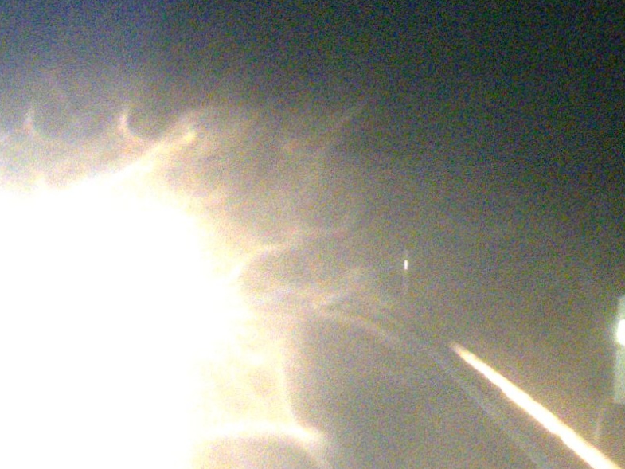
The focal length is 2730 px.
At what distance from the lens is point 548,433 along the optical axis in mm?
20735

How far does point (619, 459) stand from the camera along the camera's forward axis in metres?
17.8

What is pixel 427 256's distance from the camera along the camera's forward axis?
58.9 meters

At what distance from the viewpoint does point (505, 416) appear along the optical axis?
2305cm

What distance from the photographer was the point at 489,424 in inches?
872

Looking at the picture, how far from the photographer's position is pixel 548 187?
181 feet

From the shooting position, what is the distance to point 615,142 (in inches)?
1811

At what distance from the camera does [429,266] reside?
58.9 metres
